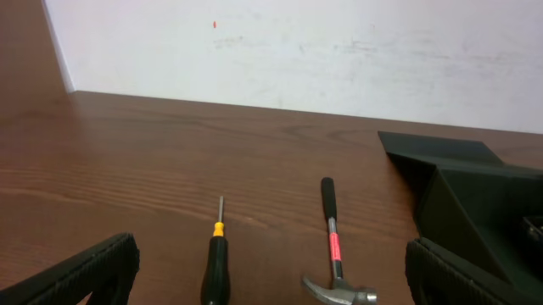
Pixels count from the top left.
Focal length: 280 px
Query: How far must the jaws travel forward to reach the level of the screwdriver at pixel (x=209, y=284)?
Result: Approximately 95 mm.
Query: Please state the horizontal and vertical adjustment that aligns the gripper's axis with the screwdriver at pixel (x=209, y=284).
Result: Left 55 mm, down 137 mm.
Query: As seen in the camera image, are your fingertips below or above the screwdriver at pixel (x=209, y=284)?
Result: Above.
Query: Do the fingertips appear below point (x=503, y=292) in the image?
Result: No.
